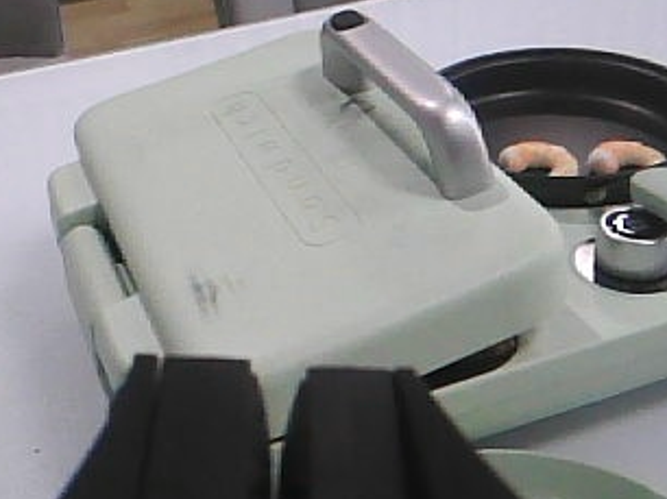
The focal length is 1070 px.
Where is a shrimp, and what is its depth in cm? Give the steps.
Pixel: (615, 155)
Opposite edges: (589, 161), (654, 148)
Size in pixels = √((654 - 589)² + (161 - 148)²) = 66 px
Real size ≈ 3.6 cm
Depth = focal length × real size / size in pixels = 1070 × 3.6 / 66 = 58.4 cm
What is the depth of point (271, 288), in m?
0.423
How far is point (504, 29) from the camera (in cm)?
90.7
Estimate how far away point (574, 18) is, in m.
0.919
